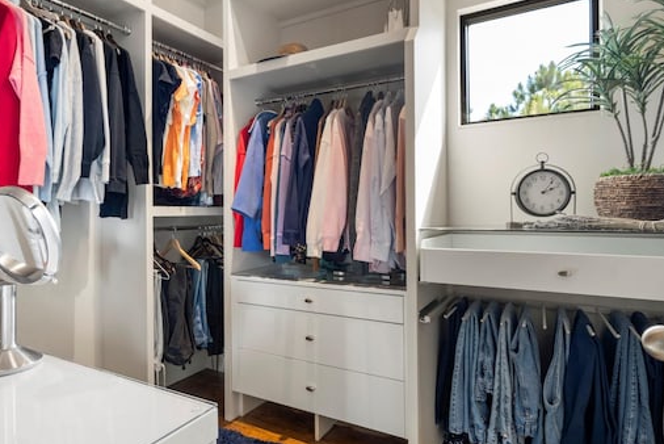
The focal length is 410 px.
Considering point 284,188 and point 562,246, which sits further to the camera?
point 284,188

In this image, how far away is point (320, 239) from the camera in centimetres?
192

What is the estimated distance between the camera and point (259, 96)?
2370 mm

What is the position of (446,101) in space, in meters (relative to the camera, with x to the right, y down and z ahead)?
(0.64, -0.67, 2.32)

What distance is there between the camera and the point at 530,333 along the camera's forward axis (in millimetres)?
1836

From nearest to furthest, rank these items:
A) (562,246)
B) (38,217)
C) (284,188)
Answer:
(38,217) < (562,246) < (284,188)

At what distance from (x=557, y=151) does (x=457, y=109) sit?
539 millimetres

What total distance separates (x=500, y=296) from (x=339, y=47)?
1473 millimetres

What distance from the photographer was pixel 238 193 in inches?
81.9

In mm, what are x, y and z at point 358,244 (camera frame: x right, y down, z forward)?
(116, 100, 1857)

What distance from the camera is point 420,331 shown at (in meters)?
1.75

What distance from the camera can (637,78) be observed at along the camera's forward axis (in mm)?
1767

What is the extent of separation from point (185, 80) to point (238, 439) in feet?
5.79

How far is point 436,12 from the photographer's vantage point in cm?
201

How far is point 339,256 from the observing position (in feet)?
6.85

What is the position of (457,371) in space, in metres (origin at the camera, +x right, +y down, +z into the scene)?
(0.55, 0.65, 1.88)

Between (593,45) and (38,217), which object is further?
(593,45)

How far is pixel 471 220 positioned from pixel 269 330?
1211 millimetres

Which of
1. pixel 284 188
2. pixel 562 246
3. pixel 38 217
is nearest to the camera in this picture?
pixel 38 217

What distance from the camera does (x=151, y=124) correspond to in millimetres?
1978

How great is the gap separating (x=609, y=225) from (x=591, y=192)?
535mm

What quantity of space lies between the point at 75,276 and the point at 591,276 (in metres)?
2.27

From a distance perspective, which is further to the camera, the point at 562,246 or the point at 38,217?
the point at 562,246
